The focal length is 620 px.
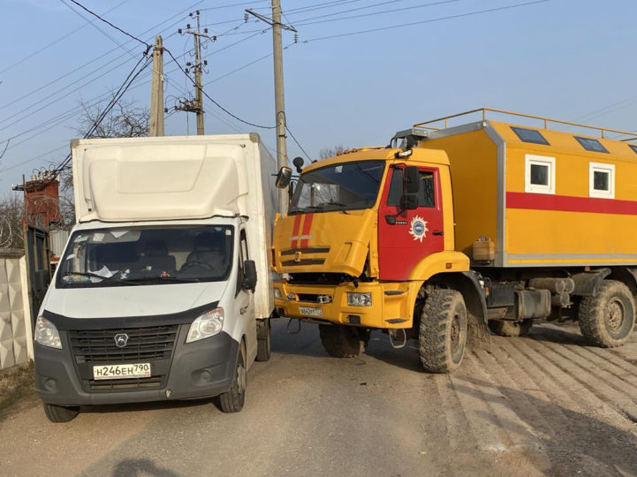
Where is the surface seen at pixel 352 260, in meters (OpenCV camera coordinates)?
(0.42, 0.27, 7.60)

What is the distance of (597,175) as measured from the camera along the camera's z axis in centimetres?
1044

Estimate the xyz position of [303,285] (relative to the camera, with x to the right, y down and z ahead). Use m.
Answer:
(-0.20, 0.65, 8.62)

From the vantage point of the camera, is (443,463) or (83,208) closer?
(443,463)

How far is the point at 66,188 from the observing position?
25.6 m

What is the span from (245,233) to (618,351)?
690 centimetres

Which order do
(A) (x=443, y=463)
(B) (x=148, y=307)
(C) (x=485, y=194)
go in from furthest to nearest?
(C) (x=485, y=194) → (B) (x=148, y=307) → (A) (x=443, y=463)

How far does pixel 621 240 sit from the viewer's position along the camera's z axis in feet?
35.8

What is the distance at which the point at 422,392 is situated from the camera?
7.66 metres

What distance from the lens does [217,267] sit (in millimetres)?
7074

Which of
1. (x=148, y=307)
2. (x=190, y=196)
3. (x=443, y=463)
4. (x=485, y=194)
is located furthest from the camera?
(x=485, y=194)

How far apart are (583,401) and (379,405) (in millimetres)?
2397

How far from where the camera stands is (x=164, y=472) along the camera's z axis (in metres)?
5.12

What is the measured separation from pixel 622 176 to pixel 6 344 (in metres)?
10.2

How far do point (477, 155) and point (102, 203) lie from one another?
5.35 metres

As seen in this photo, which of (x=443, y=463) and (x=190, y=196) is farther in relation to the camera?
(x=190, y=196)

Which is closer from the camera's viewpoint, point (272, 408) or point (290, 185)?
point (272, 408)

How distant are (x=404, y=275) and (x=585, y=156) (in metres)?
4.48

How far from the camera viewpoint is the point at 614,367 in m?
8.93

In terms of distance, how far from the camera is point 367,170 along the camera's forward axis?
8.30m

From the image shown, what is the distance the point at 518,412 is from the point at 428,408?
0.98 metres

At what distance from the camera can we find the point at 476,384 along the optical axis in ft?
26.2

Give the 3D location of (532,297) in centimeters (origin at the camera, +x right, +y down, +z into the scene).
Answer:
(353, 97, 1003)
